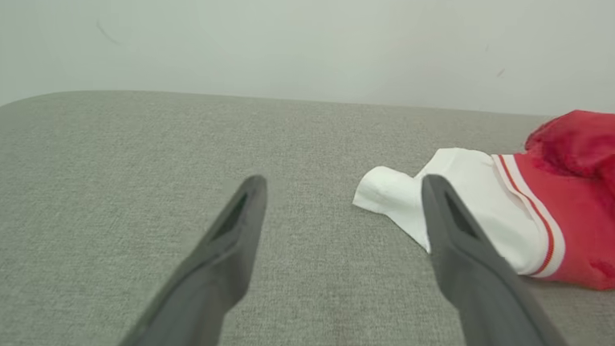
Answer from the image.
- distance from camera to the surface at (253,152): 310 mm
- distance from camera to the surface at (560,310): 195 mm
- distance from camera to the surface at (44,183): 277 mm
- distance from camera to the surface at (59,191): 269 mm
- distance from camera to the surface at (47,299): 199 mm
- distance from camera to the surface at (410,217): 237 mm
